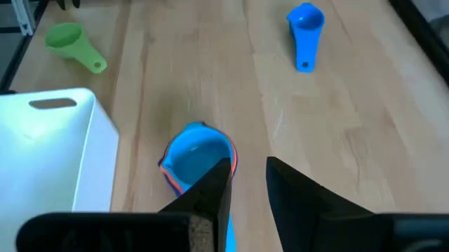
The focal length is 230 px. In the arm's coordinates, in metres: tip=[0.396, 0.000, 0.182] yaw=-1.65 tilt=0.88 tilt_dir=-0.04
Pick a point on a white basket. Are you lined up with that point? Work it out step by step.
White basket: at (59, 140)
Where the gripper would land, going straight down: (241, 221)
Offset right in the picture ~ -0.261 m
Offset up in the picture ~ 0.110 m
Picture right, in the arm's axes = (cos(yaw), sin(yaw)) = (cos(-1.65), sin(-1.65)) = (-0.079, -0.997)
Picture up, in the arm's axes = (-sin(yaw), cos(yaw)) = (0.997, -0.079)
Move = offset right * picture right + offset up * picture up = -0.261 * (-0.079, -0.997) + 0.110 * (0.997, -0.079) = (0.130, 0.252) m
Target = tip + move = (0.396, 0.000) + (0.130, 0.252) = (0.526, 0.252) m
Length of the move = sqrt(0.130**2 + 0.252**2) = 0.284 m
Lined up (within 0.02 m)? 0.284 >= 0.02, so no
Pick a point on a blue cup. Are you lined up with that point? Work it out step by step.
Blue cup: at (201, 145)
Where the gripper would land, going straight down: (241, 221)
Offset right in the picture ~ -0.047 m
Offset up in the picture ~ 0.082 m
Picture right, in the arm's axes = (cos(yaw), sin(yaw)) = (cos(-1.65), sin(-1.65)) = (-0.079, -0.997)
Picture up, in the arm's axes = (-sin(yaw), cos(yaw)) = (0.997, -0.079)
Move = offset right * picture right + offset up * picture up = -0.047 * (-0.079, -0.997) + 0.082 * (0.997, -0.079) = (0.085, 0.040) m
Target = tip + move = (0.396, 0.000) + (0.085, 0.040) = (0.481, 0.040) m
Length of the move = sqrt(0.085**2 + 0.040**2) = 0.094 m
Lined up (within 0.02 m)? 0.094 >= 0.02, so no
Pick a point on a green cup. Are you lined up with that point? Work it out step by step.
Green cup: at (67, 43)
Where the gripper would land, going straight down: (241, 221)
Offset right in the picture ~ -0.296 m
Offset up in the picture ~ 0.289 m
Picture right, in the arm's axes = (cos(yaw), sin(yaw)) = (cos(-1.65), sin(-1.65)) = (-0.079, -0.997)
Picture up, in the arm's axes = (-sin(yaw), cos(yaw)) = (0.997, -0.079)
Move = offset right * picture right + offset up * picture up = -0.296 * (-0.079, -0.997) + 0.289 * (0.997, -0.079) = (0.312, 0.272) m
Target = tip + move = (0.396, 0.000) + (0.312, 0.272) = (0.708, 0.272) m
Length of the move = sqrt(0.312**2 + 0.272**2) = 0.414 m
Lined up (within 0.02 m)? 0.414 >= 0.02, so no
